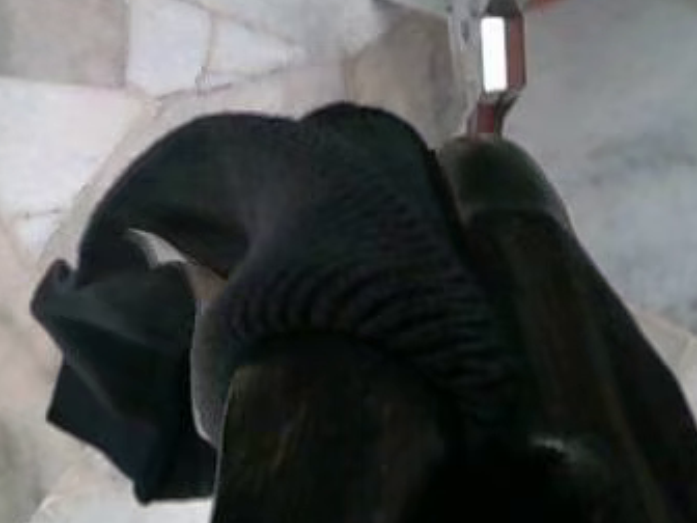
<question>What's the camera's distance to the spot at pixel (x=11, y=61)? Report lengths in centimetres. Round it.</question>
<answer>74</answer>
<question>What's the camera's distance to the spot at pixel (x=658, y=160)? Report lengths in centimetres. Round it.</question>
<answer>75</answer>
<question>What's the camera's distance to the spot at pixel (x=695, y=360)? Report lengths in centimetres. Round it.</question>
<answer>72</answer>
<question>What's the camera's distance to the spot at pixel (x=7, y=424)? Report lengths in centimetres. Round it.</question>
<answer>67</answer>
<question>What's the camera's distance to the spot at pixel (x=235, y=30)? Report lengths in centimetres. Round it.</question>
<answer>75</answer>
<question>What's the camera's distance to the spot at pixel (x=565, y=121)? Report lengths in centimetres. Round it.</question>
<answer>75</answer>
